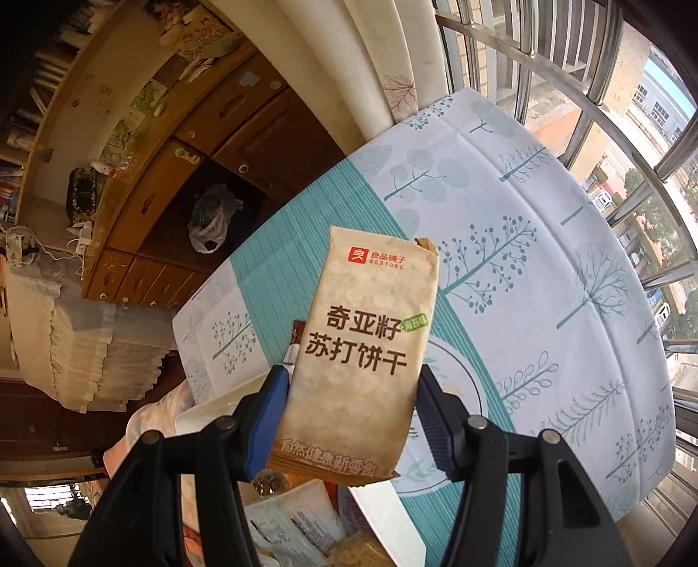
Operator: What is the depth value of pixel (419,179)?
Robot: 28.5 centimetres
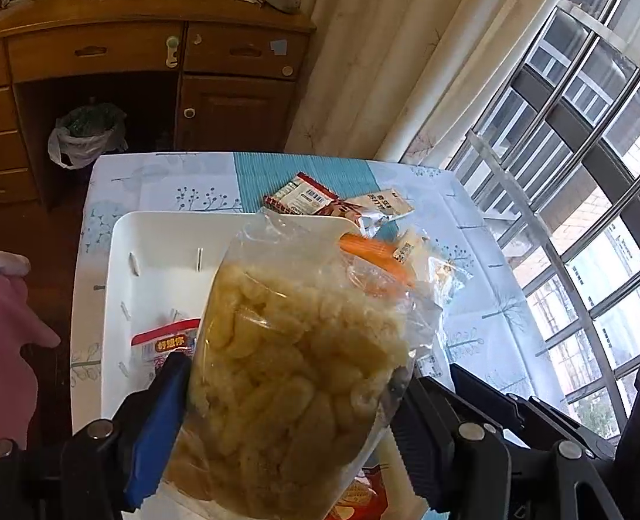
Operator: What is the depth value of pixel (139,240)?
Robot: 32.7 centimetres
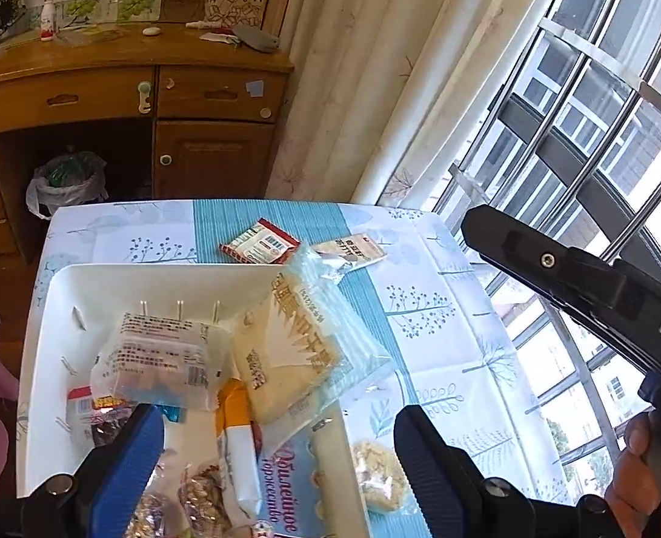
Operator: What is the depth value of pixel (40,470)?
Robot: 17.8 centimetres
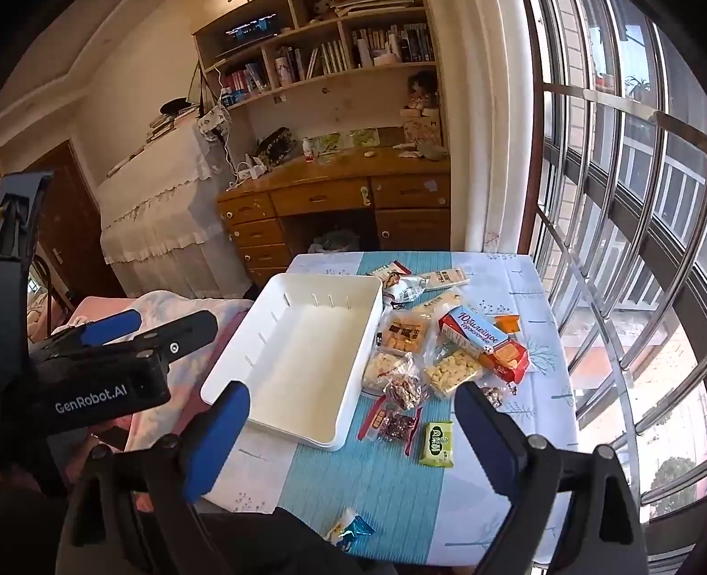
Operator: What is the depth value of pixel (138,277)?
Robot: 167.0 centimetres
